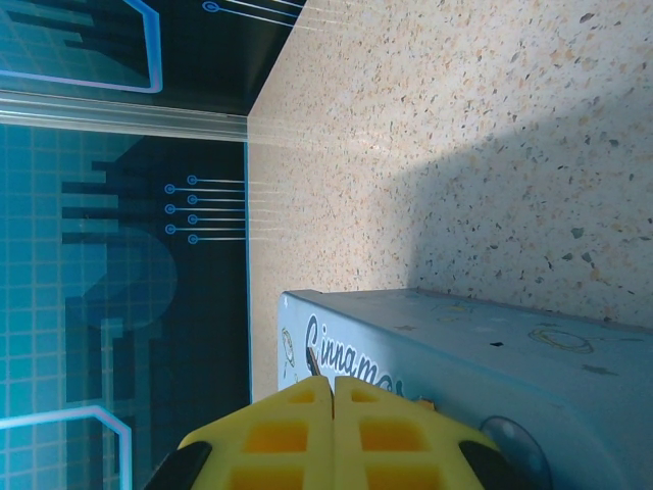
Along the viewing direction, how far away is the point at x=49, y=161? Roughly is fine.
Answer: about 0.66 meters
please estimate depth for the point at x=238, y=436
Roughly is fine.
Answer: about 0.07 meters
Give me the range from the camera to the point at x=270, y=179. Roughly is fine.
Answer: about 0.54 meters
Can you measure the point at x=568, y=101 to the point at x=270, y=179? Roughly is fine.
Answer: about 0.44 meters
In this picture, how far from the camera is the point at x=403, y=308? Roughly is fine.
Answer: about 0.15 meters
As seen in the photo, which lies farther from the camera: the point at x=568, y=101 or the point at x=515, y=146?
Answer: the point at x=515, y=146
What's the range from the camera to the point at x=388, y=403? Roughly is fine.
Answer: about 0.08 meters
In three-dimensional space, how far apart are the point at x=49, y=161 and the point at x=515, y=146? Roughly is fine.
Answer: about 0.74 meters
